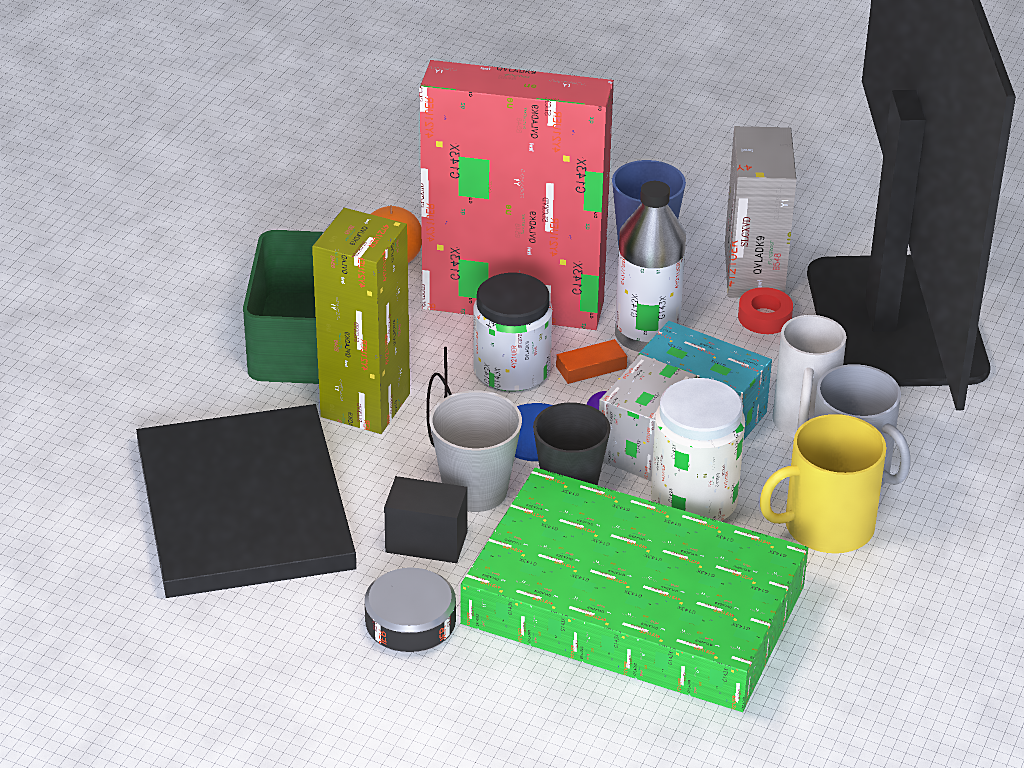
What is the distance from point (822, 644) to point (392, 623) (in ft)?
1.315

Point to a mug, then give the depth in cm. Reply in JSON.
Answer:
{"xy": [804, 367], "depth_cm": 251.0}

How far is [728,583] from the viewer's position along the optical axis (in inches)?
91.65

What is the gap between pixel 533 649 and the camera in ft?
7.658

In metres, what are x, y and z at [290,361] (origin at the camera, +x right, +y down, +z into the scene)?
(-0.230, -0.023, 2.610)

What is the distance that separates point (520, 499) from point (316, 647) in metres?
0.245

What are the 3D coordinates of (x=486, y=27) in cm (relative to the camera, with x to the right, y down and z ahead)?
(-3.2, -44.9, 317.3)

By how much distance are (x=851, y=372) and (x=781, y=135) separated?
1.082 ft

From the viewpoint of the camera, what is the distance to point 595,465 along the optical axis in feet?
8.044

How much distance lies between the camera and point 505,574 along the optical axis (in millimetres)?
2334

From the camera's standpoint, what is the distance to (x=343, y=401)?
255.8 centimetres

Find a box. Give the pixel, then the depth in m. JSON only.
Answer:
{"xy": [362, 319], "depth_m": 2.479}

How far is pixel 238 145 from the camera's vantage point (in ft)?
9.725

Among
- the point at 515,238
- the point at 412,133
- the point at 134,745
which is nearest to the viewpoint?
the point at 134,745

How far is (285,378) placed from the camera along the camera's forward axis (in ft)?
8.613

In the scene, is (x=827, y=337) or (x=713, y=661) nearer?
(x=713, y=661)

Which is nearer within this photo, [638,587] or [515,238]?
[638,587]

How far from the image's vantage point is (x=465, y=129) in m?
2.567

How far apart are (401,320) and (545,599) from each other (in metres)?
0.373
